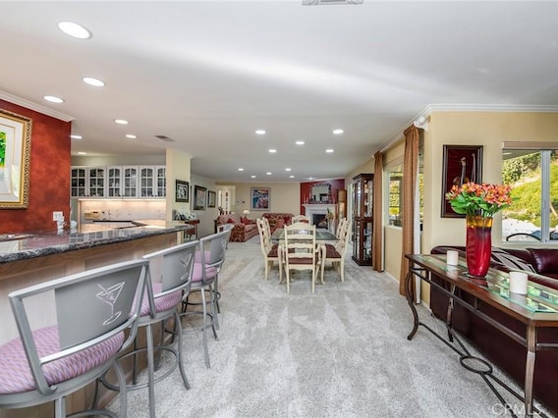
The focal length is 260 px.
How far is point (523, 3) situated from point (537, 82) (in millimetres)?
1408

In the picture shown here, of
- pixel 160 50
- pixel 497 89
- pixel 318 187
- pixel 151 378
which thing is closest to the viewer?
pixel 151 378

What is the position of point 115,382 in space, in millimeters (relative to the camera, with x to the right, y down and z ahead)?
(-1105, 1178, 1844)

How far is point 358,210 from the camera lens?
600cm

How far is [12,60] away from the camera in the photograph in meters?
2.28

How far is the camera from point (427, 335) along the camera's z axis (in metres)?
2.54

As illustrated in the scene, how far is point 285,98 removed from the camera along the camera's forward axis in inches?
114

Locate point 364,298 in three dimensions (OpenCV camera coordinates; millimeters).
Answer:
(1176, 1223, 3534)

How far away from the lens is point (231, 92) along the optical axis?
9.14 feet

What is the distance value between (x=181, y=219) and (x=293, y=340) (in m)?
4.38

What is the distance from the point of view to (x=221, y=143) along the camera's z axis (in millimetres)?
5064

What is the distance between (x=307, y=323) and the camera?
2.82 m

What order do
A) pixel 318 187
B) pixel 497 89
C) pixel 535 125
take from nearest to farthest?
1. pixel 497 89
2. pixel 535 125
3. pixel 318 187

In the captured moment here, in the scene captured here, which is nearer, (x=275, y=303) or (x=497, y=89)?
(x=497, y=89)

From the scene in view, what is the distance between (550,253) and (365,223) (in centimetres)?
308

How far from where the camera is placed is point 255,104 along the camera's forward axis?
10.1 feet

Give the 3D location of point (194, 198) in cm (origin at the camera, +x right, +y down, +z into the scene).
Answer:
(-289, -35, 919)

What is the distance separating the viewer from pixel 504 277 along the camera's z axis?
70.1 inches

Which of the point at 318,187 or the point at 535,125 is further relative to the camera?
the point at 318,187

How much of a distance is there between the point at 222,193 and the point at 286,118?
10180 mm

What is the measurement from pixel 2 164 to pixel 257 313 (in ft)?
10.5

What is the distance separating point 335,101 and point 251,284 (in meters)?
2.94

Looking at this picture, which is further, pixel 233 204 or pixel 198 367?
pixel 233 204
